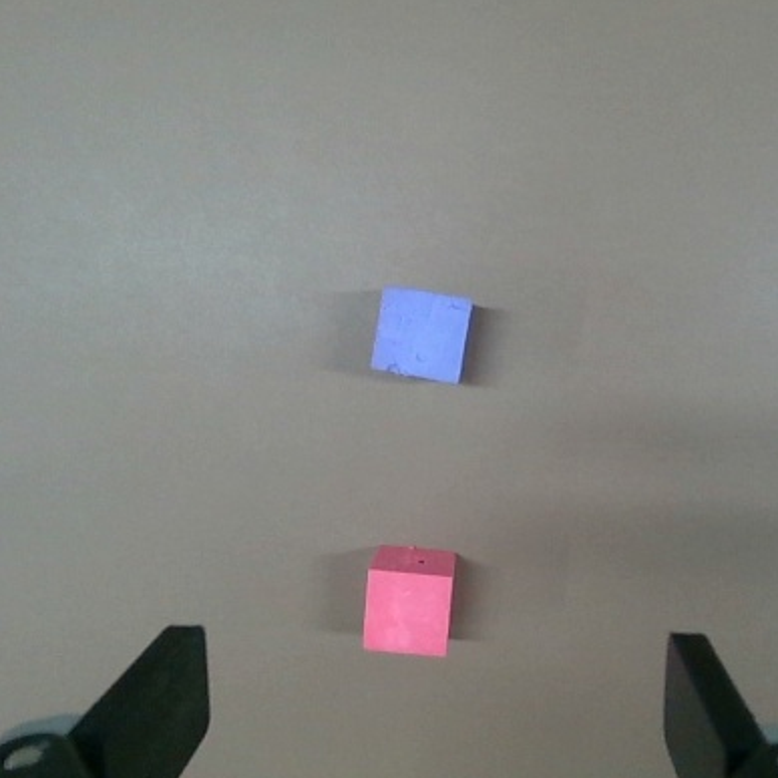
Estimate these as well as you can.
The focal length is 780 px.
Input: Which side of the purple-blue cube at (421, 342) are the jaws on in the picture, left or right? Return JSON.
Output: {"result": "right"}
Input: Determine whether the pinkish-red cube at (411, 579) is down or up from the purple-blue cube at (421, 342) in the image. Return JSON.
Output: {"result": "down"}
Input: Which lateral direction should the end effector move to get clear of the pinkish-red cube at (411, 579)? Return JSON.
Output: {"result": "right"}
